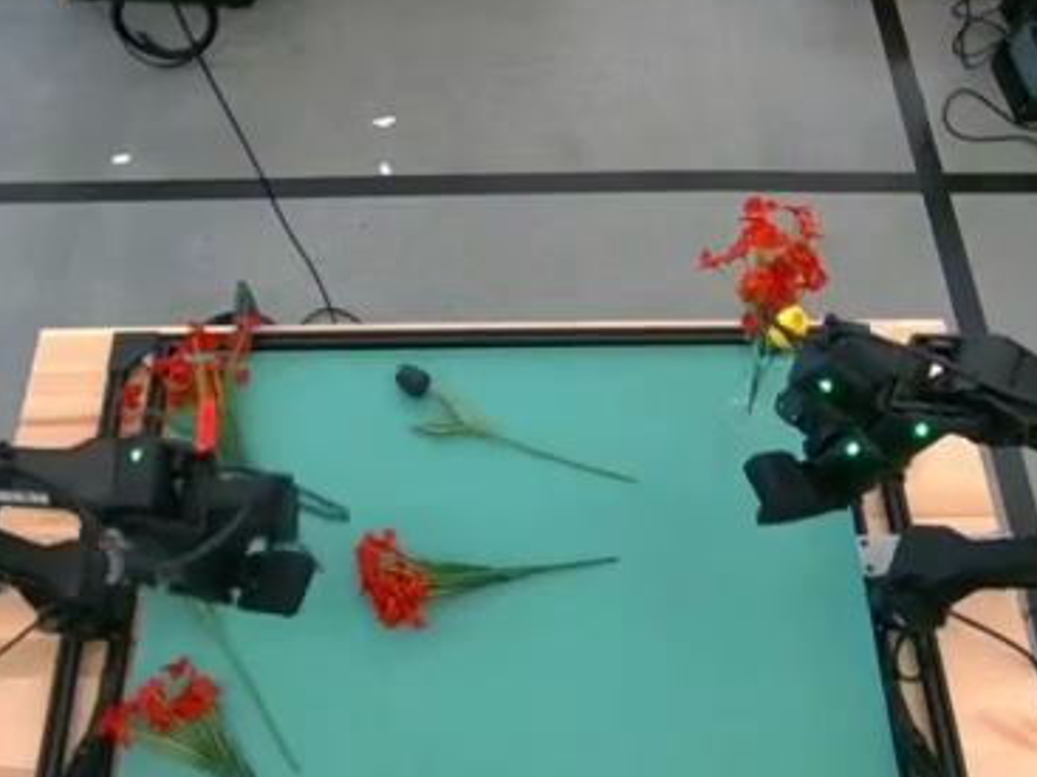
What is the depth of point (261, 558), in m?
0.865
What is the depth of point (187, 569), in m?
0.809
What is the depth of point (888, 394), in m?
0.709
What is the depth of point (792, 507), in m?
0.758
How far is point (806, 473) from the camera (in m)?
0.792
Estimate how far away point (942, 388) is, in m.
0.675
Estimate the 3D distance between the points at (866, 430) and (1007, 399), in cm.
12.1
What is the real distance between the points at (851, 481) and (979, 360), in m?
0.156
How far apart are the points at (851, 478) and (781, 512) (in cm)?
7.7
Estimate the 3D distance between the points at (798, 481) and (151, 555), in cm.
60.3
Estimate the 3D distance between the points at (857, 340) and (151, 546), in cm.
66.2
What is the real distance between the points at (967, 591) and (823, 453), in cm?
24.6
